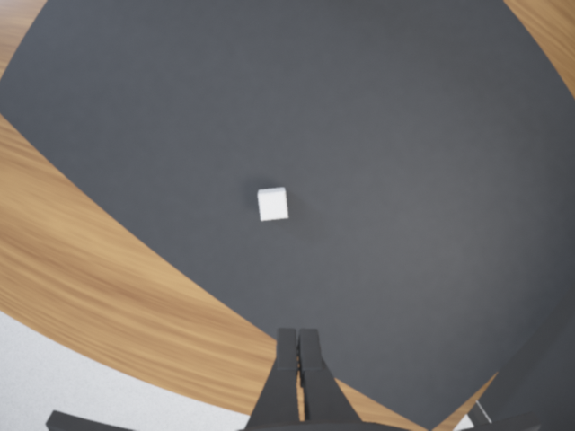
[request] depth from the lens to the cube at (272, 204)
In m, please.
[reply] 0.260 m
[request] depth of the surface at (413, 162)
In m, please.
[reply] 0.278 m
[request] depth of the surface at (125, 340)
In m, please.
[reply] 0.308 m
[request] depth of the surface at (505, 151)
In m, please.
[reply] 0.279 m
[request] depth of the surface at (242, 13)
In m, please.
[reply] 0.242 m
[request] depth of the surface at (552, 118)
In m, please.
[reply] 0.272 m
